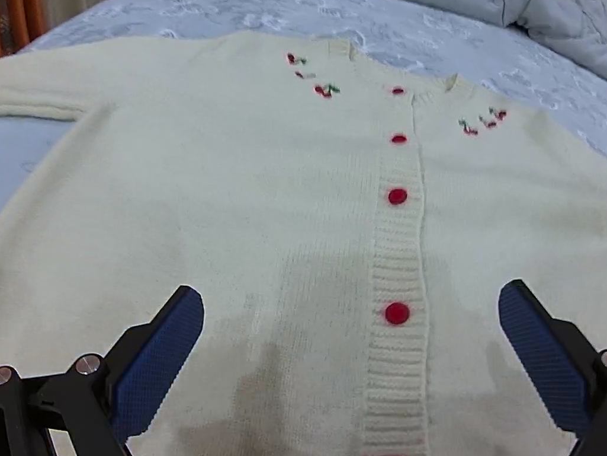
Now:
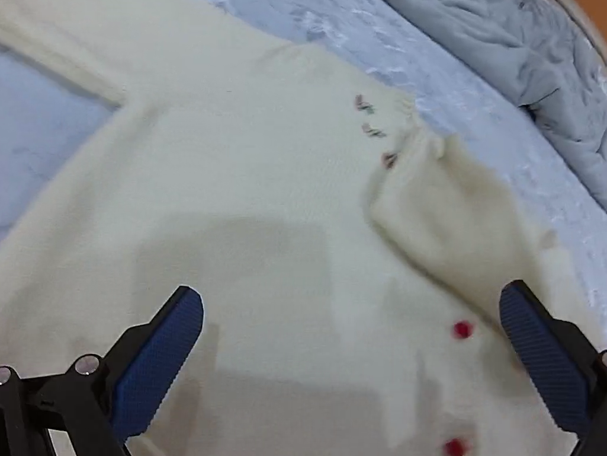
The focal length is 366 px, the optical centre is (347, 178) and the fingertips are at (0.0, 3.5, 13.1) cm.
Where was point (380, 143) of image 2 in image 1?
[317, 85]
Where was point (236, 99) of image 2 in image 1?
[175, 91]
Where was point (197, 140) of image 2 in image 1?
[142, 125]
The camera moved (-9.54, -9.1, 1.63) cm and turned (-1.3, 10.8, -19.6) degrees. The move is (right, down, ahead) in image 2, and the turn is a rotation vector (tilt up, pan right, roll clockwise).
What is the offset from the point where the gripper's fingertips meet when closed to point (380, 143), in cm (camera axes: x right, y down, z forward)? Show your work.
In image 1: (317, 85)
Lens distortion: small
With the camera's turn undone = (317, 85) rotated by (1.3, -10.8, 19.6) degrees = (283, 57)
Disparity in x = 283 - 380 = -97 px
Pixels from centre = 283 - 347 = -64 px
Depth = (focal length · move right - pixels from centre · move ahead) / disparity = (366 · (-9.54) - (-64) · 1.63) / (-97) = (-3491.64 - (-104.32)) / (-97) = -3387.32 / (-97) = 34.9 cm
Right of the camera = (x - centre x) · depth / focal length = (380 - 347) · 34.9 / 366 = 3.1 cm
Down from the camera = (y - centre y) · depth / focal length = (143 - 178) · 34.9 / 366 = -3.3 cm
From the fingertips = (right, down, depth) - fingertips = (3.1, -3.3, 34.9) - (0.0, 3.5, 13.1) = (3.1, -6.8, 21.8) cm
Would the fingertips close on that exact spot? no
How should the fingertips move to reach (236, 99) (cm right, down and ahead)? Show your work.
In image 1: (175, 91)
Lens distortion: too large to triangulate
Estimated depth ≈ 26.7 cm
Right of the camera ≈ -8.5 cm
Down from the camera ≈ -6.1 cm
From the fingertips = (right, down, depth) - fingertips = (-8.5, -6.1, 26.7) - (0.0, 3.5, 13.1) = (-8.5, -9.6, 13.6) cm
Would the fingertips close on that exact spot? no
